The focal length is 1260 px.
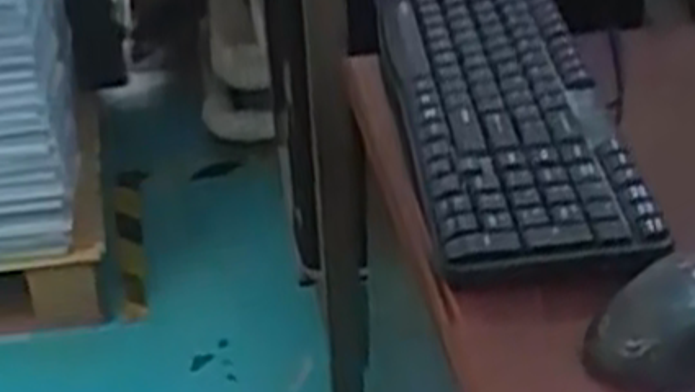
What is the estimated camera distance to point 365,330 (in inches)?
54.41

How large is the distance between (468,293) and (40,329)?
3.460ft

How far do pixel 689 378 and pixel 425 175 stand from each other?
0.192 m

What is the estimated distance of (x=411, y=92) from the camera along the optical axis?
780mm

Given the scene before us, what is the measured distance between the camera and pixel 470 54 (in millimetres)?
821

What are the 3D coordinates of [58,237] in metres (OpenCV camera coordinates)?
(-0.345, 0.050, 1.504)

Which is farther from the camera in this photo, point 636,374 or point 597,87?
point 597,87

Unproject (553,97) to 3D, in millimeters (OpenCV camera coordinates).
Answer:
(126, -60, 771)

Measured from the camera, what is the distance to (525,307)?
2.128ft

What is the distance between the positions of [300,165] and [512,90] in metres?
0.676

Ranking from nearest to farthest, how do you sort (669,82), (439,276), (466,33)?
1. (439,276)
2. (466,33)
3. (669,82)

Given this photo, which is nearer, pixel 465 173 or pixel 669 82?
pixel 465 173

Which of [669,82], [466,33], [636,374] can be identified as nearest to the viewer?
[636,374]

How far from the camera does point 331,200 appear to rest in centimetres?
133.1

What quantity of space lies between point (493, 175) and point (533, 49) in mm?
148

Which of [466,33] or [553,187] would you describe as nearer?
[553,187]

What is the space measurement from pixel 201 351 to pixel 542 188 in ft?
3.041

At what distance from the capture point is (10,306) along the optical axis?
1568 mm

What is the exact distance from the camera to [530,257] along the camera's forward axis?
64.7 cm

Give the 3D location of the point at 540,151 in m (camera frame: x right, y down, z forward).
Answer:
(0.110, -0.026, 0.720)

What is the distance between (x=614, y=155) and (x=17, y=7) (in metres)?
0.860

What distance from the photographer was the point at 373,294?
4.407 ft

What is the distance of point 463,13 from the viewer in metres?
0.865
